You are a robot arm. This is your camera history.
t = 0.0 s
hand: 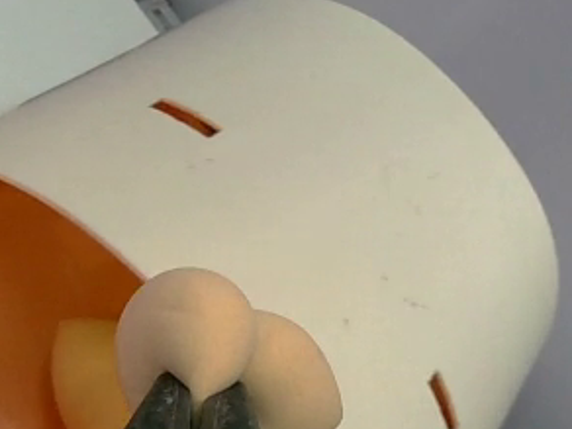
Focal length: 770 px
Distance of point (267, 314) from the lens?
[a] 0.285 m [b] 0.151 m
b
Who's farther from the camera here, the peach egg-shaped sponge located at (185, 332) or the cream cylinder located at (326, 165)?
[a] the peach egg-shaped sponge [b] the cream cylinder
b
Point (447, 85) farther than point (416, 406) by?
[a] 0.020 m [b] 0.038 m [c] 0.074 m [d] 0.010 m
c
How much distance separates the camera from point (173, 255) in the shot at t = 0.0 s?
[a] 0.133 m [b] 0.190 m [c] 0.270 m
b
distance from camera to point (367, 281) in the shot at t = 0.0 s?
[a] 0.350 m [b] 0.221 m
b
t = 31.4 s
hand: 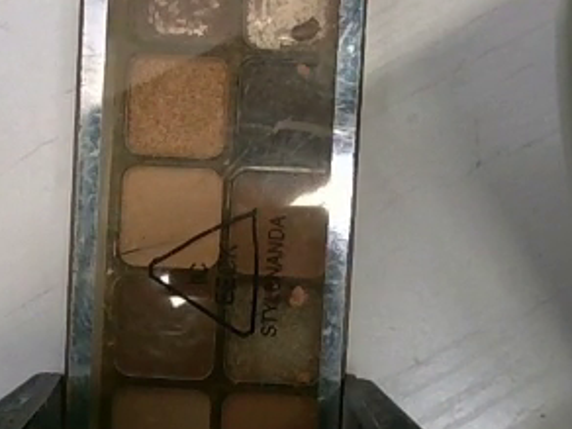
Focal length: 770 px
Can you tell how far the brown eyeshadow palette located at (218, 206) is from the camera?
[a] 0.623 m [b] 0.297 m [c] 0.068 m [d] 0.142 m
d
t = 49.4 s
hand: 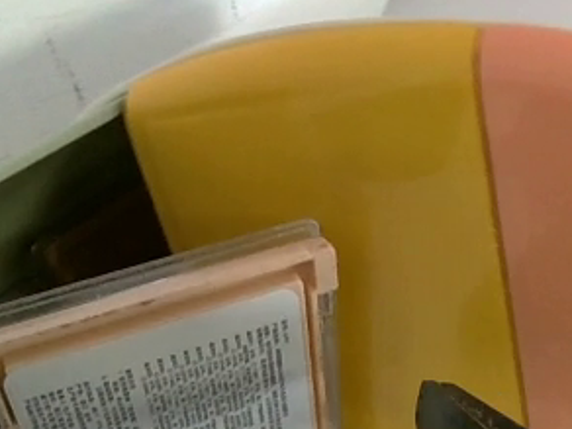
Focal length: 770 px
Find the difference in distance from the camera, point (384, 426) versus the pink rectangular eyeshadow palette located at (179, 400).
0.026 m
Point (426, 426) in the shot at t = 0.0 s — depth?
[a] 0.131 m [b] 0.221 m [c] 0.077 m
b
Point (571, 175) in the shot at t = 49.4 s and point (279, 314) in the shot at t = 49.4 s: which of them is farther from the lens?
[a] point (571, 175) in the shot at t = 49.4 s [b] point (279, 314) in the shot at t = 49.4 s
b
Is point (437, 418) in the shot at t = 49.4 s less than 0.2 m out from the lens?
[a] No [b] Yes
b
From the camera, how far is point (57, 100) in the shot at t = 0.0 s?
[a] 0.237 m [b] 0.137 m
a
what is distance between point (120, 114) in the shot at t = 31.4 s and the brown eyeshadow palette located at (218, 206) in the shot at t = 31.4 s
0.025 m
